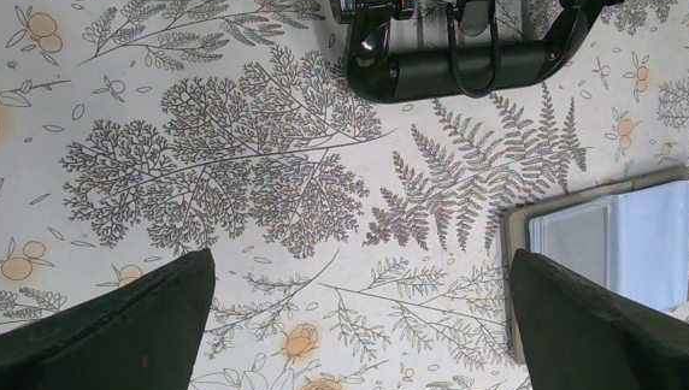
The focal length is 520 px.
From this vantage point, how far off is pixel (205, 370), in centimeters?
approx. 27.1 cm
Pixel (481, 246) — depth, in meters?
approx. 0.310 m
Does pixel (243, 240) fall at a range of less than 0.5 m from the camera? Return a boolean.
true
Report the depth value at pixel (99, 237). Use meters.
approx. 0.244 m
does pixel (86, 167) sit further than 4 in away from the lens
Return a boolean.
true
